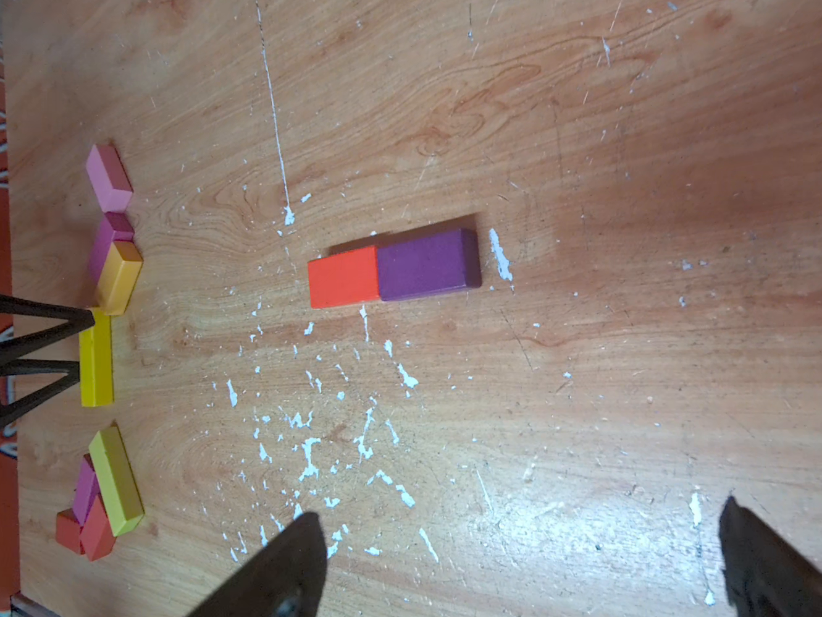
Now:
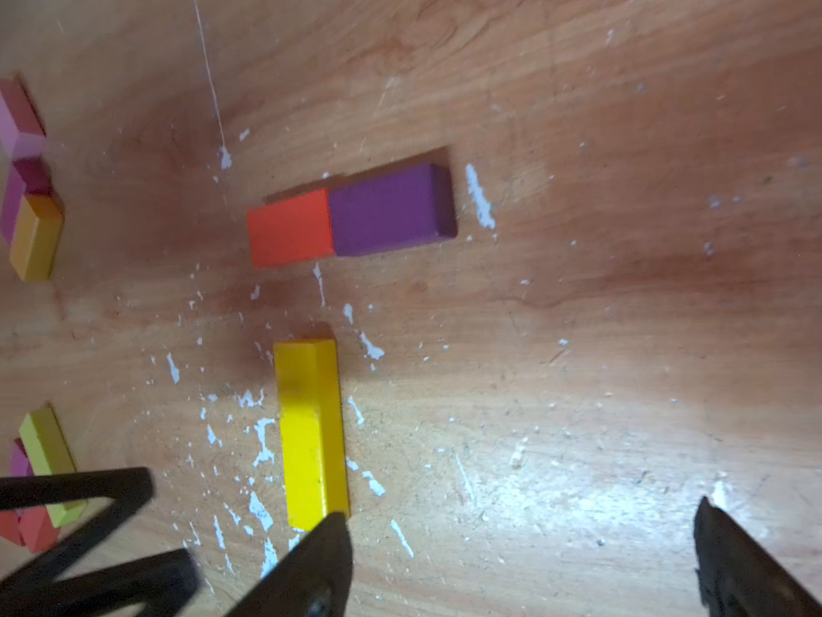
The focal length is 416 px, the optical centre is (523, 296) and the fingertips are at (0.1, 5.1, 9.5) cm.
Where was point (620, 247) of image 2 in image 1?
[613, 299]
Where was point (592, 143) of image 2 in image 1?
[590, 216]
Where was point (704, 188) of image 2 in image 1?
[678, 254]
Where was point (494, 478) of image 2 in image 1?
[509, 491]
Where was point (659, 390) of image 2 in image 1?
[645, 416]
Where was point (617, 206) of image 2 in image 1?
[610, 266]
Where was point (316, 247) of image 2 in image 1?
[364, 292]
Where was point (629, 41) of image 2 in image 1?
[618, 139]
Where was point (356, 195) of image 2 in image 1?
[399, 251]
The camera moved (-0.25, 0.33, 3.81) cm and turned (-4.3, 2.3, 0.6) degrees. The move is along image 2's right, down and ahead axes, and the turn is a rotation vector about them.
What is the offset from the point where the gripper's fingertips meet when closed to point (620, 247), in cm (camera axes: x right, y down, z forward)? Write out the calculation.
In image 1: (613, 299)
Lens distortion: small
With the camera's turn undone = (613, 299) rotated by (4.3, -2.3, -0.6) degrees = (596, 267)
Shift in x = 596 − 620 = -24 px
Pixels from centre = 596 − 523 = 73 px
Depth = (focal length × move right − pixels from centre × move ahead) / shift = (416 × (-0.25) − 73 × 3.81) / (-24) = (-104 − 278.13) / (-24) = -382.13 / (-24) = 15.9 cm
Right of the camera ≈ 3.7 cm
Down from the camera ≈ -1.7 cm
From the fingertips = (right, down, depth) − fingertips = (3.7, -1.7, 15.9) − (0.1, 5.1, 9.5) = (3.6, -6.8, 6.4) cm
Would closing now pinch that exact spot? no
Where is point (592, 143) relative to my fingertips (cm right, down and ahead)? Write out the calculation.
In image 1: (590, 216)
Lens distortion: small, but non-square pixels can throw off triangulation
Depth by eye ≈ 15.6 cm
Right of the camera ≈ 2.6 cm
Down from the camera ≈ -5.3 cm
From the fingertips = (right, down, depth) − fingertips = (2.6, -5.3, 15.6) − (0.1, 5.1, 9.5) = (2.5, -10.4, 6.1) cm
Would closing now pinch that exact spot? no
